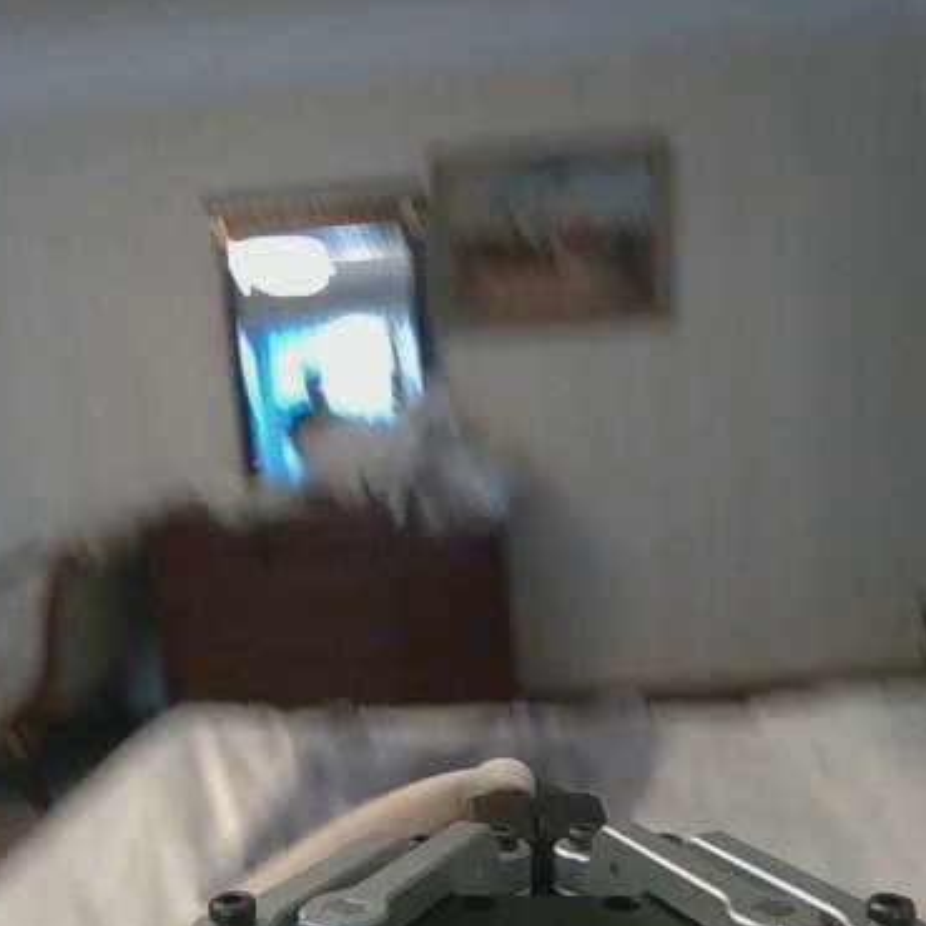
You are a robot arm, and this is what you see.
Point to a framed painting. (545,227)
